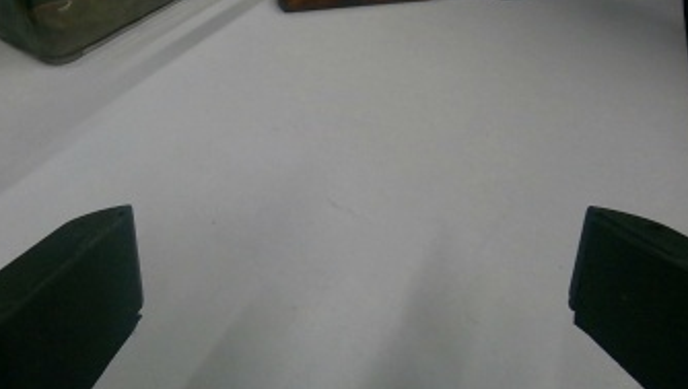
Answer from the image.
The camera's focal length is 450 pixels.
Who's closer to the camera, the spot at (505, 145) or the spot at (217, 268)? Reply in plain English. Answer: The closer one is the spot at (217, 268).
Along the viewing direction, how far away is the spot at (623, 324)? Use mm. Roughly is fine. Reply in plain English. Answer: Depth: 75mm.
Find the distance between the spot at (79, 75) and the spot at (217, 268). Use mm. Roughly is fine. Reply in plain English. Answer: 111mm
For this image, determine the depth of the spot at (223, 315). Use mm. Roughly is fine. Reply in plain English. Answer: Estimated at 128mm.
Estimate the camera's range to the spot at (660, 297). Use mm. Roughly is fine. Reply in plain English. Answer: Estimated at 69mm.
How far apart, point to point, are the spot at (505, 145) and the spot at (660, 297)? Use mm. Roughly is fine. Reply in plain English. Answer: Best guess: 139mm.
